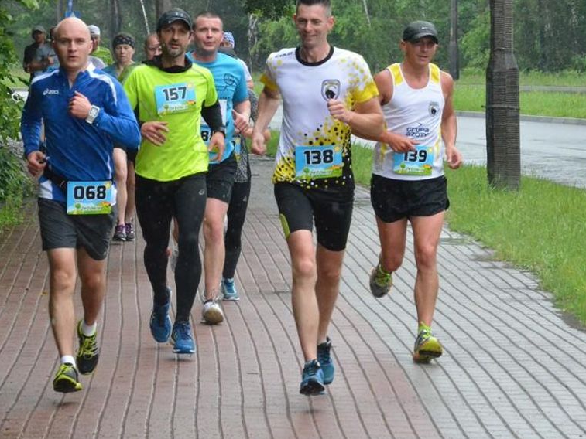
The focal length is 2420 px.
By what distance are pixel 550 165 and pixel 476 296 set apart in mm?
20817

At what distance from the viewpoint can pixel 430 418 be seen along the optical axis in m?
10.9

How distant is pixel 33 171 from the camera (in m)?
11.9

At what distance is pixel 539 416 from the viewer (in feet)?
35.8

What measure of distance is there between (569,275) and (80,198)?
6.51m

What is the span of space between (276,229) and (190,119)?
1041 centimetres

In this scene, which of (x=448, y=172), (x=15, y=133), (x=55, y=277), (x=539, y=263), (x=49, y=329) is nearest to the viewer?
(x=55, y=277)

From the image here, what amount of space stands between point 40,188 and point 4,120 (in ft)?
31.3

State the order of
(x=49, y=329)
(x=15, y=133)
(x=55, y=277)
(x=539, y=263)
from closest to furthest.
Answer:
(x=55, y=277) → (x=49, y=329) → (x=539, y=263) → (x=15, y=133)

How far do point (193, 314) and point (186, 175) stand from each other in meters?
2.53

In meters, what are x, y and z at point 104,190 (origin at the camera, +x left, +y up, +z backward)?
(0.93, 0.14, -11.91)

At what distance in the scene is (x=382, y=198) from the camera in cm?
1379

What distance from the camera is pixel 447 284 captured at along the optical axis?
58.5 ft

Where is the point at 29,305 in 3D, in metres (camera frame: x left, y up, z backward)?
(1.79, -0.59, -16.41)

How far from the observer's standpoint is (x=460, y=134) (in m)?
52.3

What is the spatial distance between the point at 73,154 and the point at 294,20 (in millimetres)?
1424

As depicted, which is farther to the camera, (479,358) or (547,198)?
(547,198)

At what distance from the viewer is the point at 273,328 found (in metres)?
14.7

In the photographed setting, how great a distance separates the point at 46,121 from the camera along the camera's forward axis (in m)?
11.9

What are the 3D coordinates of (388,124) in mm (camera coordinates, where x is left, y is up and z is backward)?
(-533, 535, -13557)

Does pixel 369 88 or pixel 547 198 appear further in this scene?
pixel 547 198

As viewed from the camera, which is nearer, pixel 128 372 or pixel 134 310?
pixel 128 372

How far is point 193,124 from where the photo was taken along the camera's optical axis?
528 inches
